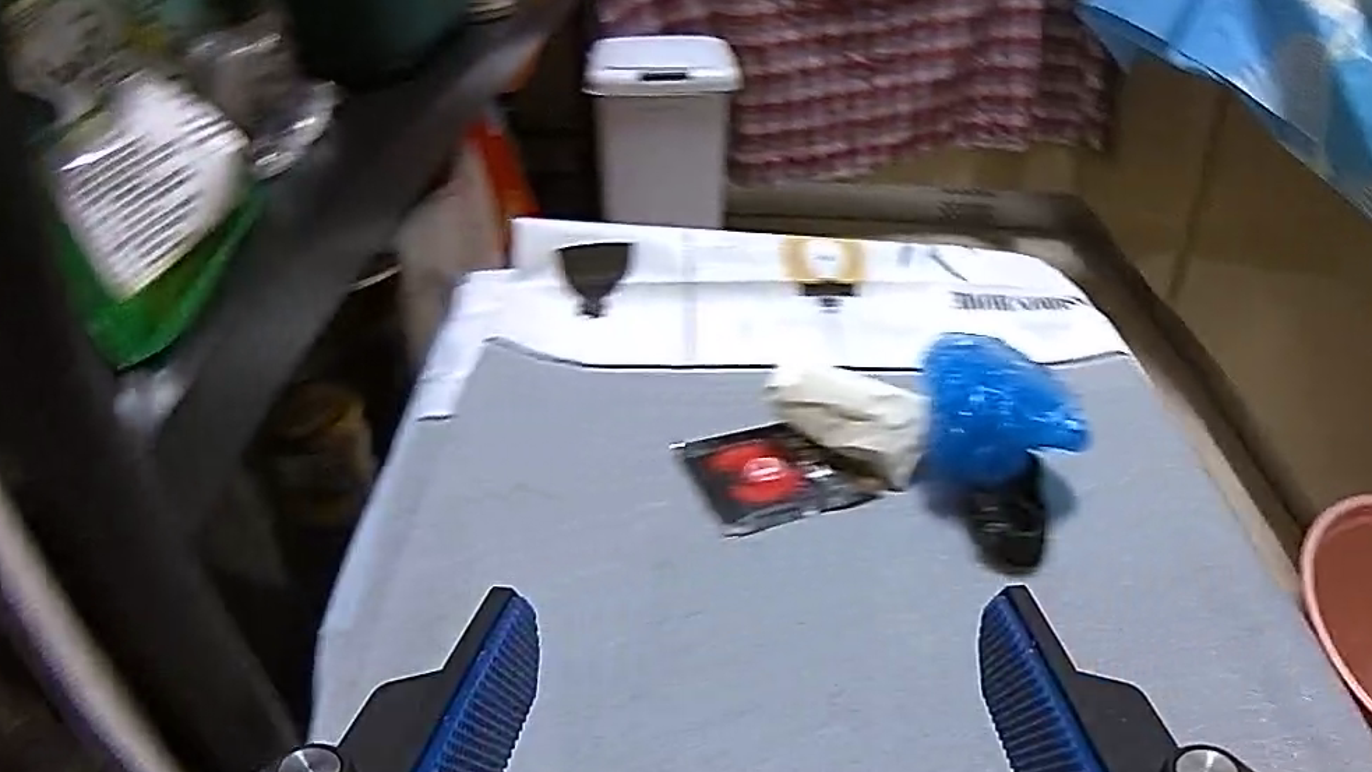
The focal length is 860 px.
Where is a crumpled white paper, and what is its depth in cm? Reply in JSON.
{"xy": [849, 416], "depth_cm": 44.8}
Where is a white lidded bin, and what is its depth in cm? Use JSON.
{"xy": [660, 130], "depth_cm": 108.1}
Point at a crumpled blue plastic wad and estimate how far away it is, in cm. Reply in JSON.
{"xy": [993, 405], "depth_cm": 41.3}
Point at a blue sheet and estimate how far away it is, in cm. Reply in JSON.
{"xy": [1265, 4], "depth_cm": 74.6}
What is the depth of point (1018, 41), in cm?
122.1
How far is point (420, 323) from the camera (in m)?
0.67
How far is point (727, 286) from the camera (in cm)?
59.4
